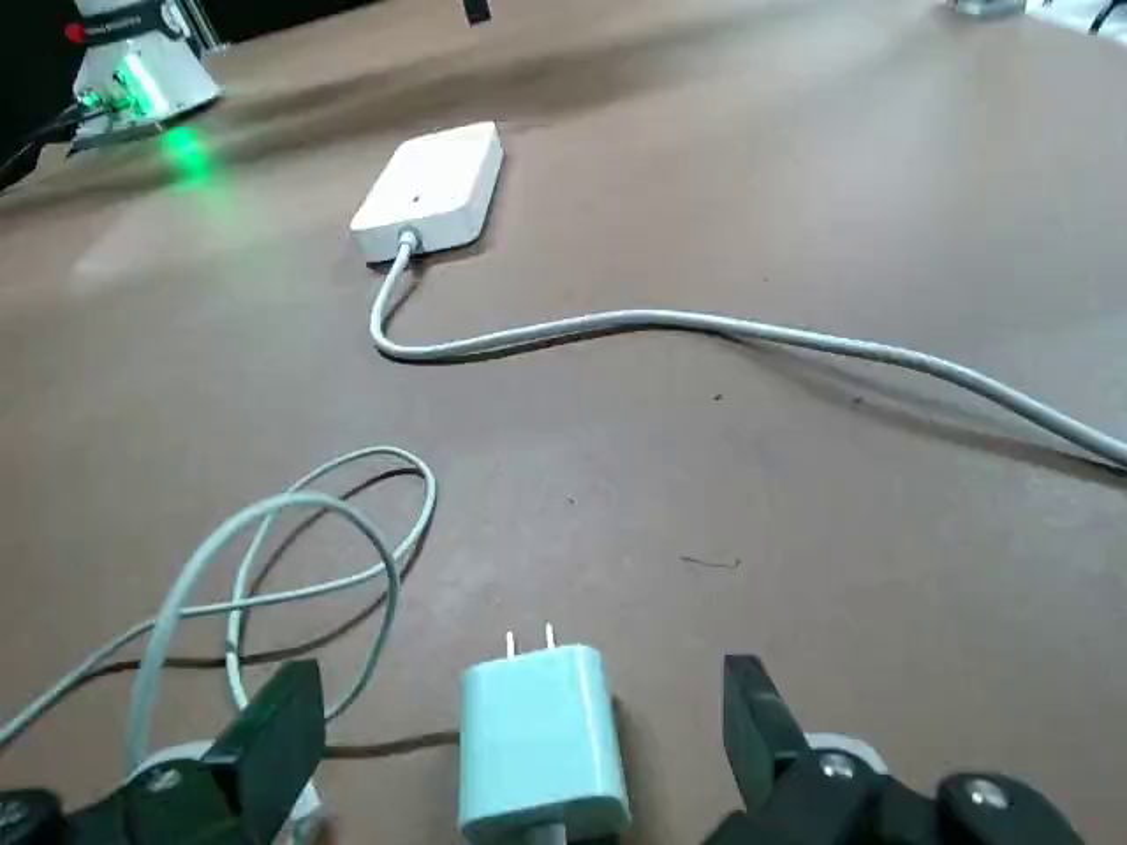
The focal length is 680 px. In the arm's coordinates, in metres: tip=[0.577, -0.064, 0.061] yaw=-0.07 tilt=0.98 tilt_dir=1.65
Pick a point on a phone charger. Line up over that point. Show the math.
Phone charger: pixel (545, 745)
Going straight down, the gripper lands at: (561, 728)
Offset right in the picture ≈ -0.004 m
Offset up in the picture ≈ -0.004 m
Picture right, in the arm's axes = (cos(yaw), sin(yaw)) = (cos(-0.07), sin(-0.07)) = (0.998, -0.070)
Picture up, in the arm's axes = (-sin(yaw), cos(yaw)) = (0.070, 0.998)
Move = offset right * picture right + offset up * picture up = -0.004 * (0.998, -0.070) + (-0.004) * (0.070, 0.998) = (-0.004, -0.004) m
Target = tip + move = (0.577, -0.064) + (-0.004, -0.004) = (0.573, -0.068) m
Distance to move = sqrt((-0.004)^2 + (-0.004)^2) = 0.006 m
Lined up to begin with (within 0.02 m)? 0.006 < 0.02, so yes
